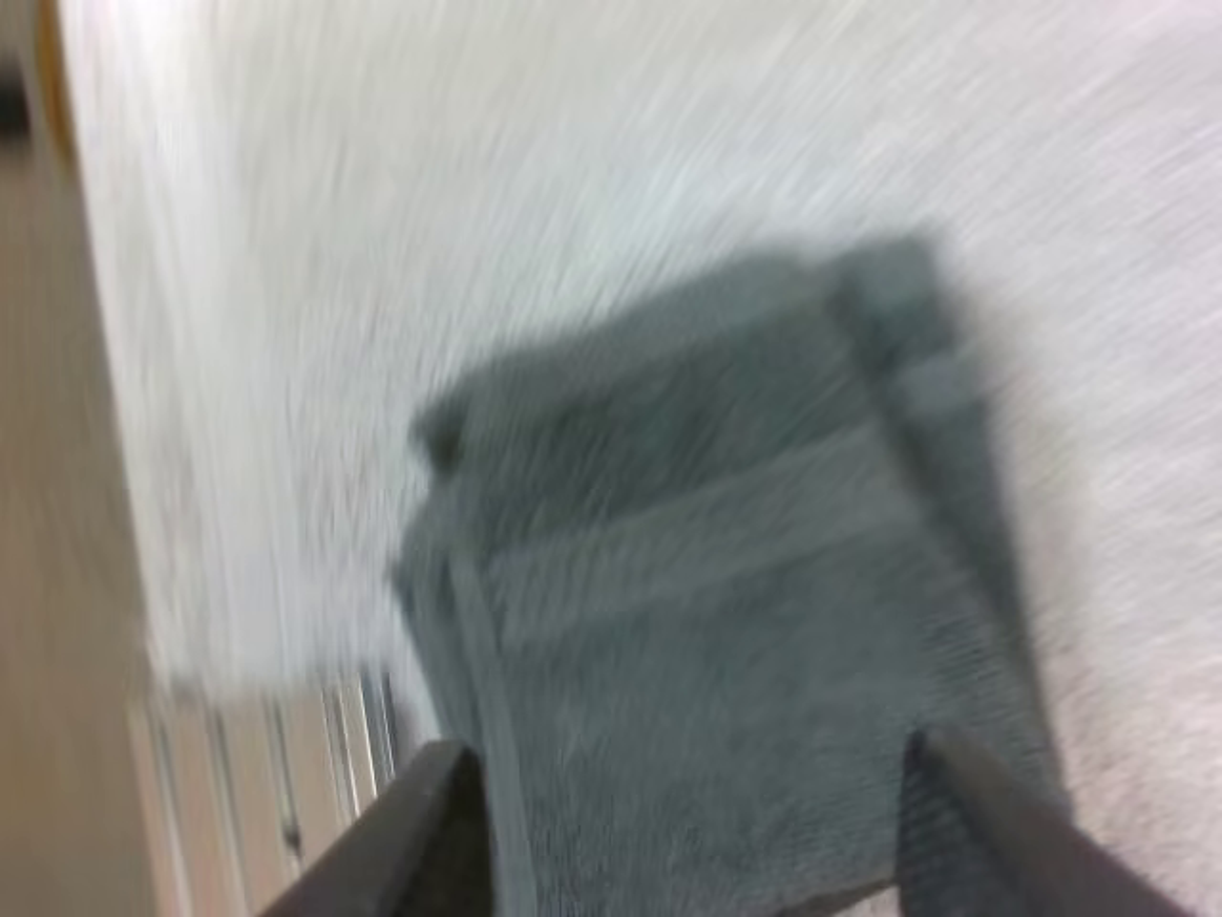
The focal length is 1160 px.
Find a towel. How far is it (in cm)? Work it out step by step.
Position in the image: (707, 562)
Edges: (435, 693), (1000, 513)
Size in the image = √((1000 − 435)² + (693 − 513)²) = 593 px
True size ≈ 15.3 cm
Distance from the camera = focal length × true size / size in the image = 1160 × 15.3 / 593 = 29.9 cm
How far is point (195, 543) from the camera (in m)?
0.333
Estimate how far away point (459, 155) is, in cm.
30.0
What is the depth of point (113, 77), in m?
0.307
